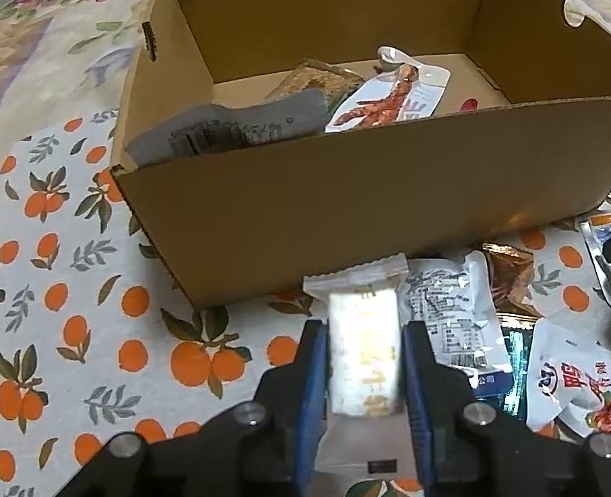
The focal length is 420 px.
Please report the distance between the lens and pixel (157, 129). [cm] Approximately 12.8 cm
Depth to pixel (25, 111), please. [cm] Approximately 39.5 cm
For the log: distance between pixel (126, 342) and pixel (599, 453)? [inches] Approximately 9.7 in
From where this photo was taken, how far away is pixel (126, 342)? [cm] Approximately 23.6 cm
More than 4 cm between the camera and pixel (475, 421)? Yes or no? Yes
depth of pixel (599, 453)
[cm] Approximately 5.5 cm
